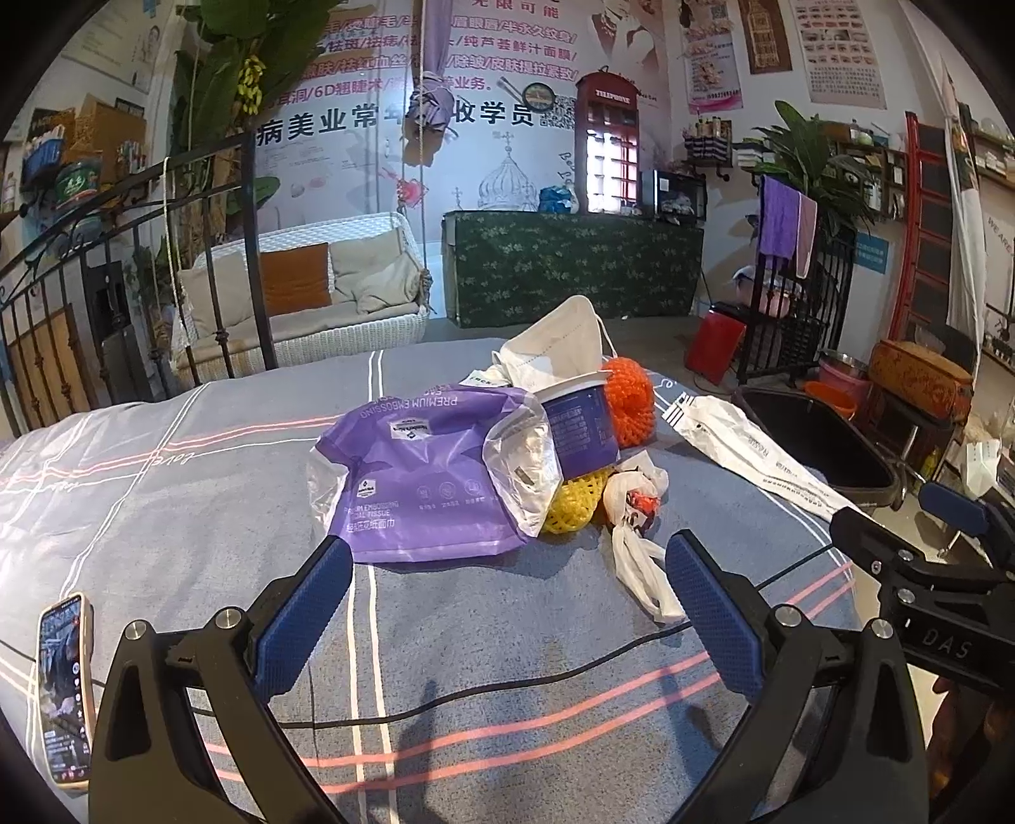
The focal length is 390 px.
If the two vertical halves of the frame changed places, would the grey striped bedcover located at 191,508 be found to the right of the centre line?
yes
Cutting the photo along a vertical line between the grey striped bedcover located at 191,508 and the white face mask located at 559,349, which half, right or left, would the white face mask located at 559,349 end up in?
right
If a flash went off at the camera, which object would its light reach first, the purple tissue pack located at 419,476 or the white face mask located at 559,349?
the purple tissue pack
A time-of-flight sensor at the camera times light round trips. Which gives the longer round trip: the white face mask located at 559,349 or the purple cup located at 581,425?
the white face mask
